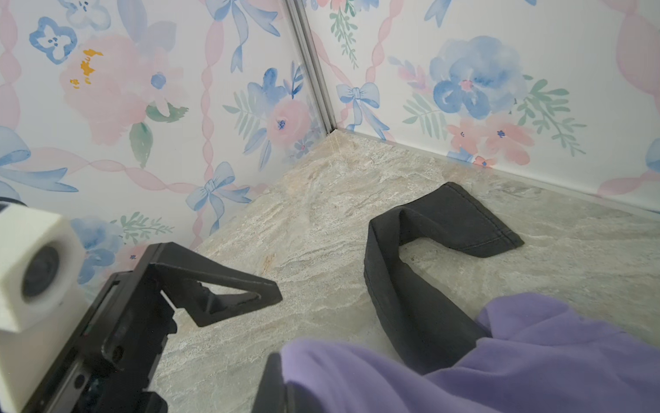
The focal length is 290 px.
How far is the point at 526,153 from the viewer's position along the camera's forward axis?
21.75 inches

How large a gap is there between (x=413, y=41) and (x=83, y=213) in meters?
0.714

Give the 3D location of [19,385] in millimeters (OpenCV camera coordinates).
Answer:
(-132, 72, 105)

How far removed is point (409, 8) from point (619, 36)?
27.5 centimetres

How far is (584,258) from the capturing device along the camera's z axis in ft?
1.448

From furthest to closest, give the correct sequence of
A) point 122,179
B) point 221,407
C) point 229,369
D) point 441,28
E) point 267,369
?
point 122,179, point 441,28, point 229,369, point 221,407, point 267,369

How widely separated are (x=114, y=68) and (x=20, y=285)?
55.6 centimetres

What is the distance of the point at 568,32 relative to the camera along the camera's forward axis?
0.421 metres

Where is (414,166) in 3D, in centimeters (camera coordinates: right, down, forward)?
(17.1, -7.8, 65.1)

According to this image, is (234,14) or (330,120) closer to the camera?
(234,14)

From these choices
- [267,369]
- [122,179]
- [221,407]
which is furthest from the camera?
[122,179]

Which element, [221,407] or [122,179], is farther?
[122,179]

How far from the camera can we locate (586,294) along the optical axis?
41.1 cm

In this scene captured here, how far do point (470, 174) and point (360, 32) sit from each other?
13.74 inches

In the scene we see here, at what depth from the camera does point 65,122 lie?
45.4cm

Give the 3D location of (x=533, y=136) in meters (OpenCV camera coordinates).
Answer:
(0.321, -0.106, 0.527)

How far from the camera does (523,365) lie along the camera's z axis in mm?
308

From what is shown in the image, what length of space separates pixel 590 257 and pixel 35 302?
0.563 meters

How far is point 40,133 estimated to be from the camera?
1.424 feet

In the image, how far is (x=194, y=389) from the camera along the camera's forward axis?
1.443 ft

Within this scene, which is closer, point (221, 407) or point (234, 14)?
point (221, 407)

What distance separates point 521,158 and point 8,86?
0.860 meters

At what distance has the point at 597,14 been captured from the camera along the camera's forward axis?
394 mm
